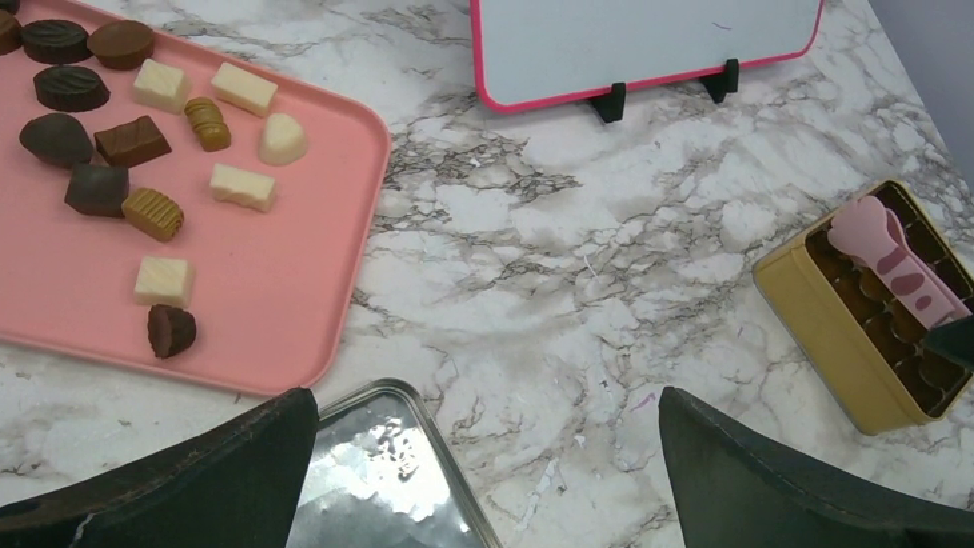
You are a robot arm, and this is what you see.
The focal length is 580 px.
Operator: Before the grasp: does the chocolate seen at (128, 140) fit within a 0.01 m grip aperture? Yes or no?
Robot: no
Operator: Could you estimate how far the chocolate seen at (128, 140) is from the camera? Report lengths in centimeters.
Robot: Maybe 33.8 cm.
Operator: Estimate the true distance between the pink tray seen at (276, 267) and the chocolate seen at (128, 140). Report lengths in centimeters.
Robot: I get 11.0 cm.
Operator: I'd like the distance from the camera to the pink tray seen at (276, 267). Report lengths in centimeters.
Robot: Roughly 35.8 cm.
